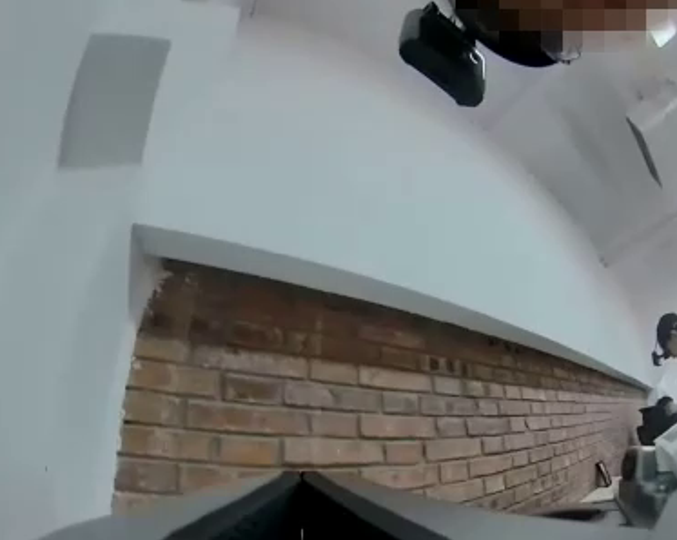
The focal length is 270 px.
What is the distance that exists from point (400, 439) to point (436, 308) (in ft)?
1.099

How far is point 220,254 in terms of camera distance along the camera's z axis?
48.3 centimetres

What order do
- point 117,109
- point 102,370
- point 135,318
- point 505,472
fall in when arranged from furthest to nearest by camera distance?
point 505,472 > point 135,318 > point 117,109 > point 102,370

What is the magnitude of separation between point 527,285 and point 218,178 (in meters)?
1.049

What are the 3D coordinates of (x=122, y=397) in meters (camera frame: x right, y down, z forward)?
(-0.373, 0.205, 0.348)

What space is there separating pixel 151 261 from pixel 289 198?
1.013 feet

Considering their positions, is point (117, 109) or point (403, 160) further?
point (403, 160)

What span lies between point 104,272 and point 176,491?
0.377 meters

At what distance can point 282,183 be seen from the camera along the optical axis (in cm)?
58.1

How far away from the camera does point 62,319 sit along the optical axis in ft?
0.734

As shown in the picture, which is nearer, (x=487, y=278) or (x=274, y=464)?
(x=274, y=464)

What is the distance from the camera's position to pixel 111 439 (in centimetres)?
29.3

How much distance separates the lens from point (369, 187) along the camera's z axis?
0.727 meters

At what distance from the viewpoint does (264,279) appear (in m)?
0.618

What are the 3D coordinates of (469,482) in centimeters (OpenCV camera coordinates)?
(38.3, 55.2, 57.5)

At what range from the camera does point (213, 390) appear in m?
0.435

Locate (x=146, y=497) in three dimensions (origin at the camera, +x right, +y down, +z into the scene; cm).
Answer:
(-31.1, 35.8, 27.5)

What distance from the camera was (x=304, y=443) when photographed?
1.498 feet

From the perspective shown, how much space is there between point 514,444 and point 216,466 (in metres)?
0.931

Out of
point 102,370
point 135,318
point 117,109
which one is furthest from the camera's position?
point 135,318

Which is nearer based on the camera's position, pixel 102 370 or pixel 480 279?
pixel 102 370

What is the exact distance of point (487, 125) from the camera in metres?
2.062

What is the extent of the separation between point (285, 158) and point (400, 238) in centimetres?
32.5
